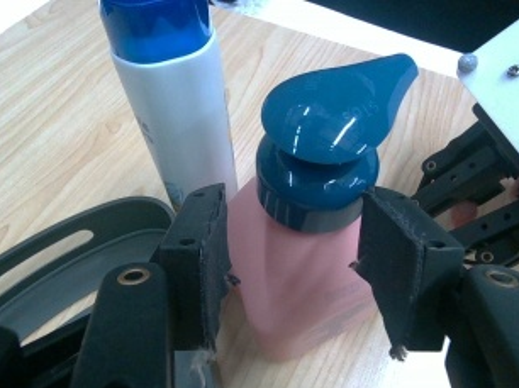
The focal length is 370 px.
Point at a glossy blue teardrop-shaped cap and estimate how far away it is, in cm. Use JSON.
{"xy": [329, 110], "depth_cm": 9.4}
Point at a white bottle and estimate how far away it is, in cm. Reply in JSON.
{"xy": [160, 29], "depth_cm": 10.4}
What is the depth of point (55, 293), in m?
0.22
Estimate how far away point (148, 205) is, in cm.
21.3
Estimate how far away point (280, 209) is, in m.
0.11
